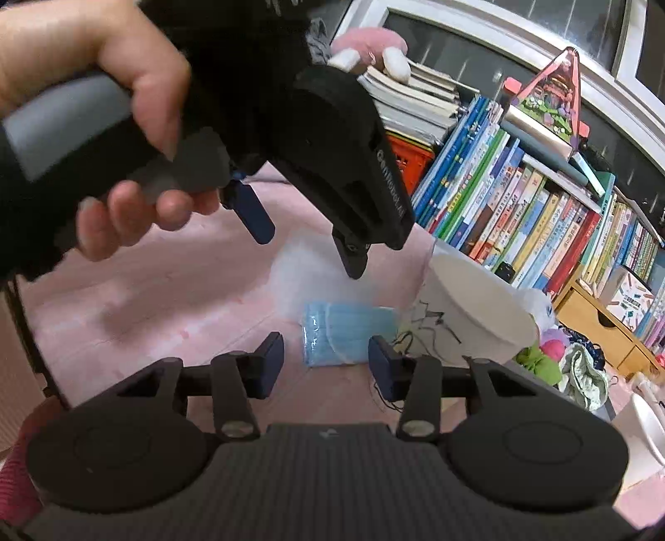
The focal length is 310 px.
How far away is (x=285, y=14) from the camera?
7.0cm

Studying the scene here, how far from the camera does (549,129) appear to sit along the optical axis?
45.9 cm

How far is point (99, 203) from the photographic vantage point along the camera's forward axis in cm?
7.5

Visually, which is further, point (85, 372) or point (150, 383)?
point (85, 372)

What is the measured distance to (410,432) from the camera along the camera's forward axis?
0.06 meters

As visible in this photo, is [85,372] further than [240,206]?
No

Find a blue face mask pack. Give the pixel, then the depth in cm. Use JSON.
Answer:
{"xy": [347, 333], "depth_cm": 19.1}

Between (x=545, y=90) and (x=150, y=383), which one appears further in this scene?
(x=545, y=90)

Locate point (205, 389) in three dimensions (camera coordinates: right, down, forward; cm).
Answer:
(-3.7, 3.7, 8.3)

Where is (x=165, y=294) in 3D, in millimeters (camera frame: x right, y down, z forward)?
(-105, 18, 179)

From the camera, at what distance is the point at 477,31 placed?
1.844 feet

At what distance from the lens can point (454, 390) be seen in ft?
0.27

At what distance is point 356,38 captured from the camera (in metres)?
0.50

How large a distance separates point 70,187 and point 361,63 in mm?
597

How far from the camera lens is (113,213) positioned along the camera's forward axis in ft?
0.25

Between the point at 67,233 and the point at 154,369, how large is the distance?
0.171 ft

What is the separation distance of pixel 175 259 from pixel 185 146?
139mm

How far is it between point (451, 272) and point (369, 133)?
10.1 cm
